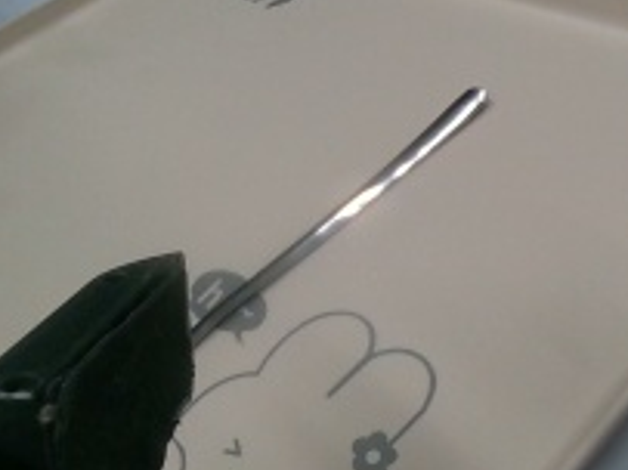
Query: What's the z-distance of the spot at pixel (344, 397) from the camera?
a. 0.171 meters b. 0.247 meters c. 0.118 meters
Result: a
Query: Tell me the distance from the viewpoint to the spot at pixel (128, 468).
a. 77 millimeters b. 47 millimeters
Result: a
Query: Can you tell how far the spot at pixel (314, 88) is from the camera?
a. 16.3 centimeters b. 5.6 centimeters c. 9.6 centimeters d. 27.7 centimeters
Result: d
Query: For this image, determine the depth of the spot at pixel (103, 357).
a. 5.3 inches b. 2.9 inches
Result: b
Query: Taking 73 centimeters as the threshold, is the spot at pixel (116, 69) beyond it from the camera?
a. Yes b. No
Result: b
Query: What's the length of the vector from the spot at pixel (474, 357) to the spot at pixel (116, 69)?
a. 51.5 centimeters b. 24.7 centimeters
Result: b
